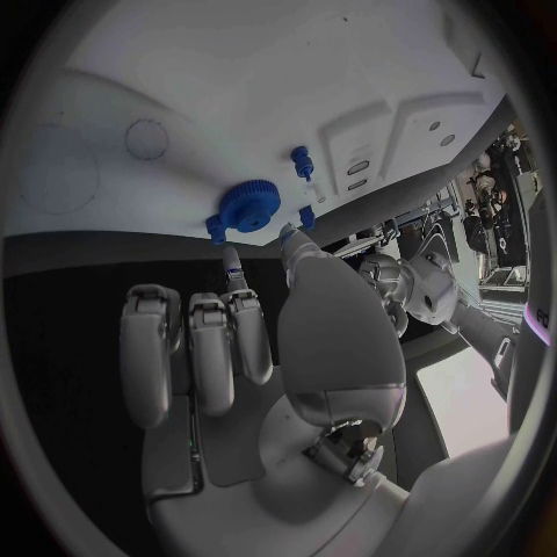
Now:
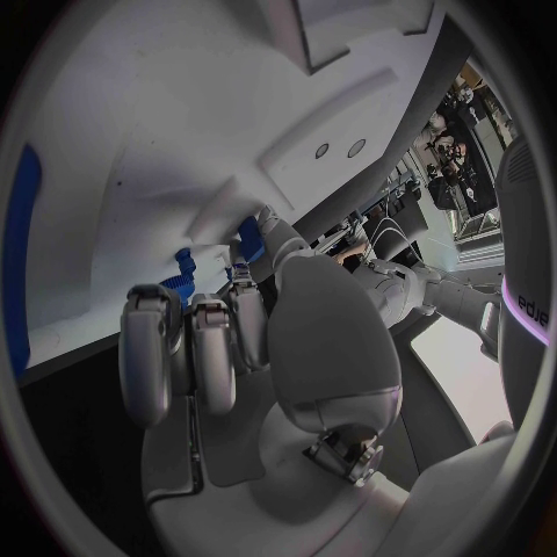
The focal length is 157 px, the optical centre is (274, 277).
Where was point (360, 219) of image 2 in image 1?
[396, 231]
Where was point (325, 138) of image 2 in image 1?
[439, 118]
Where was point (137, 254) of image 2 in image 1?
[281, 108]
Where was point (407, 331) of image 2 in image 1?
[415, 360]
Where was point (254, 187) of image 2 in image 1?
[386, 125]
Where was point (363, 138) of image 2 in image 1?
[453, 135]
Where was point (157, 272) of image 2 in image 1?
[267, 157]
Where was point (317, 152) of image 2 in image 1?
[430, 125]
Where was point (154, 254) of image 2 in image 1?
[287, 127]
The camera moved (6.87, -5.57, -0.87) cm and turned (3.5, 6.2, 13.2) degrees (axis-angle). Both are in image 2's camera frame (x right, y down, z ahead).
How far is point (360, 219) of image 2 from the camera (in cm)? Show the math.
In image 1: (396, 231)
Lens distortion: too large to triangulate
Estimated depth: about 113.4 cm
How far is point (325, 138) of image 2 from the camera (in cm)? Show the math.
In image 1: (439, 118)
Lens distortion: too large to triangulate
Estimated depth: about 8.6 cm
